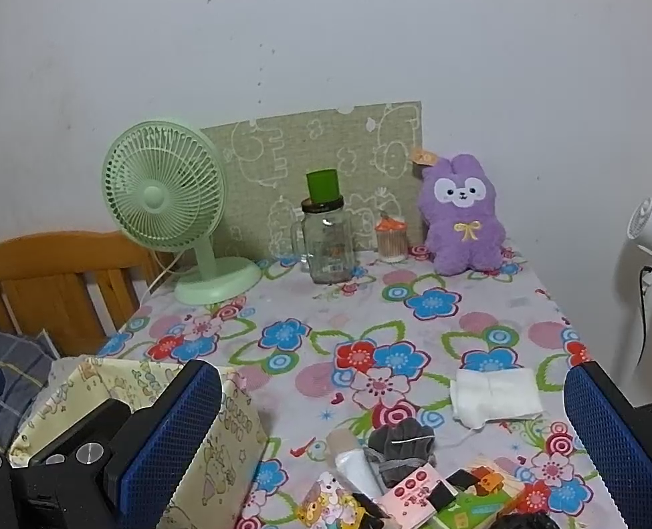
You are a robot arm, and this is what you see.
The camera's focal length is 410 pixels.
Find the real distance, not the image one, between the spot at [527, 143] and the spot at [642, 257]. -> 417 millimeters
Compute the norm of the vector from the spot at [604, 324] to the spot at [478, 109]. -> 613 millimeters
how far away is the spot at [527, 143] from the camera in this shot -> 701 millimeters
